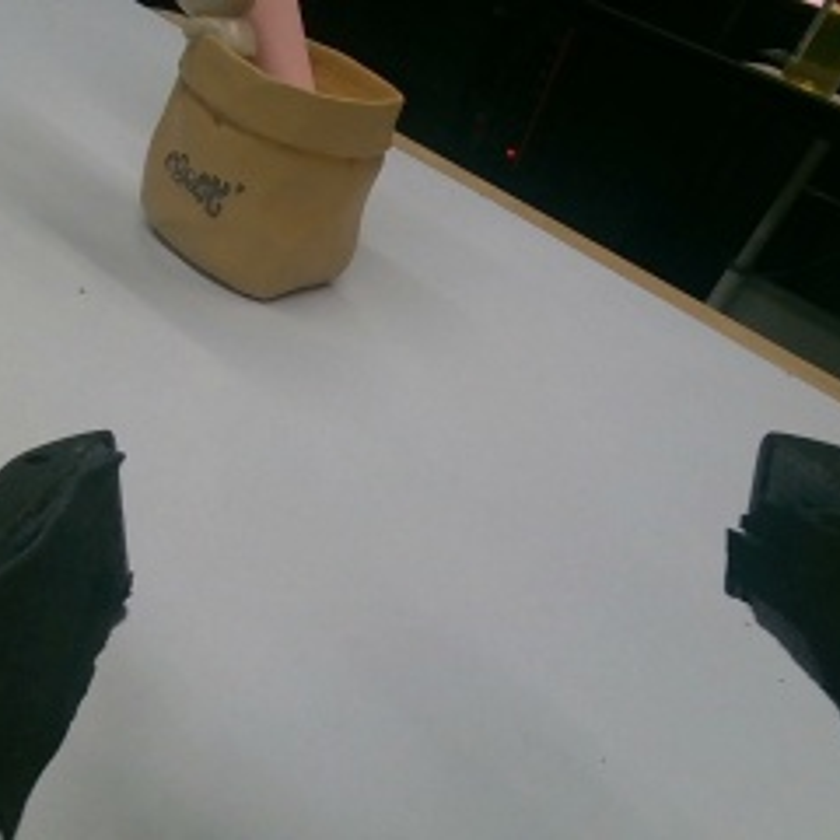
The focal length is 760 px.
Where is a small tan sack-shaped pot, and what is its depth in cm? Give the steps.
Position in the image: (267, 148)
Edge pixels: (158, 129), (364, 198)
Span in the image = √((364 − 158)² + (198 − 129)²) = 217 px
Real span ≈ 7.7 cm
Depth = focal length × real span / span in the image = 760 × 7.7 / 217 = 27.0 cm
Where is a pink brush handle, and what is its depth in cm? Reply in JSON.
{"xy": [278, 54], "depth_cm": 26.3}
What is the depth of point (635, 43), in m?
1.09
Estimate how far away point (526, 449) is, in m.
0.26
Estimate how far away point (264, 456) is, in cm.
21.2
